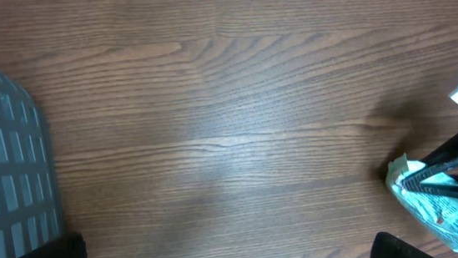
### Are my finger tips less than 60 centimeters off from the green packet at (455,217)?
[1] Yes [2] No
[1] Yes

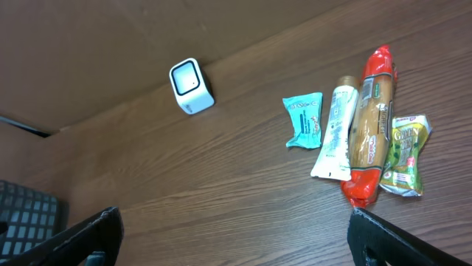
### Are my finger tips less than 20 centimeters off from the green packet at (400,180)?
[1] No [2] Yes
[1] No

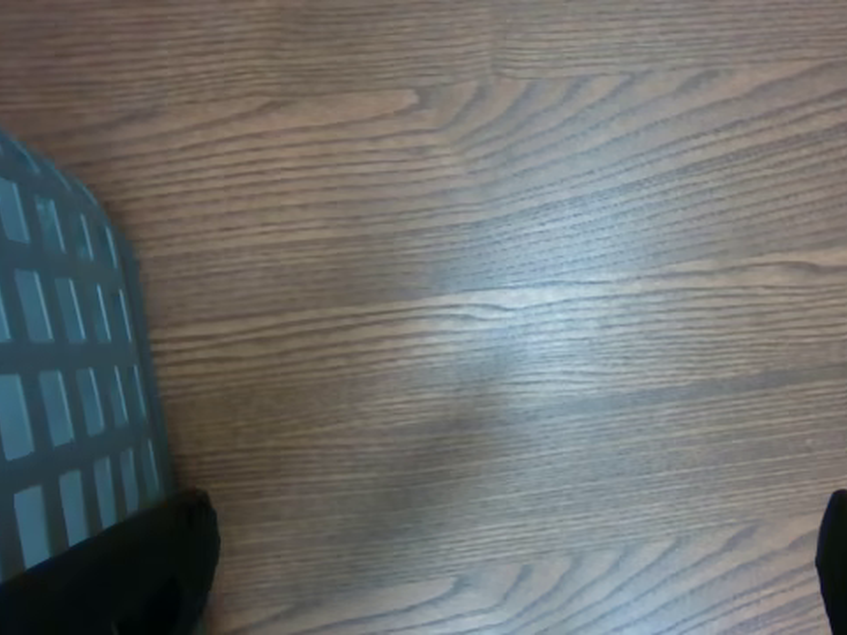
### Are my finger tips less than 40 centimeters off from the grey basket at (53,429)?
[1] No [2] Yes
[2] Yes

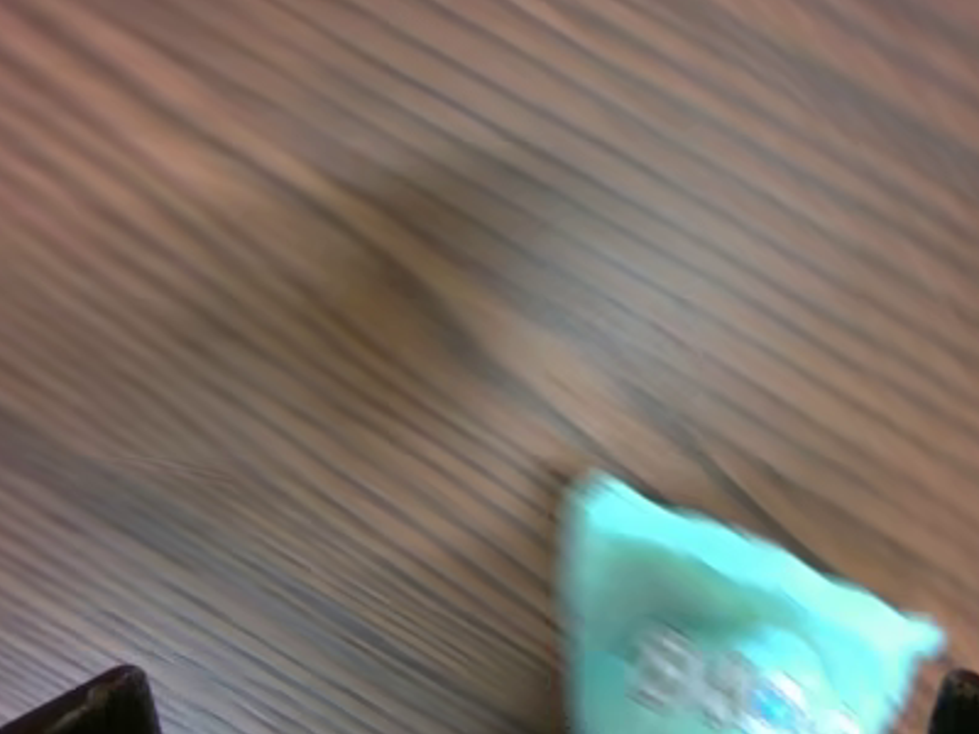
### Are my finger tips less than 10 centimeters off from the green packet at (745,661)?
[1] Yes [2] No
[1] Yes

